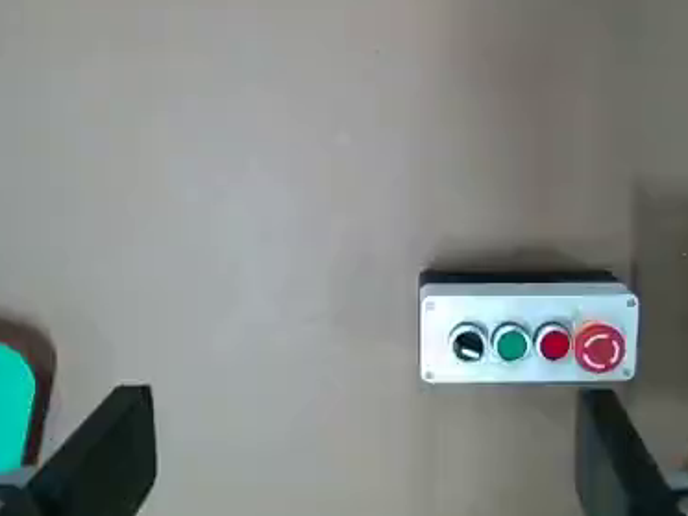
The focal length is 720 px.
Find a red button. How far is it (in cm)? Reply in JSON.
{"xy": [600, 346], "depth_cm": 54.6}
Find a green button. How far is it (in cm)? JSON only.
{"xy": [509, 341], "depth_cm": 55.2}
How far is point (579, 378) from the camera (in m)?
0.558
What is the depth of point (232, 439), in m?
0.643
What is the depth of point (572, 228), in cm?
61.7
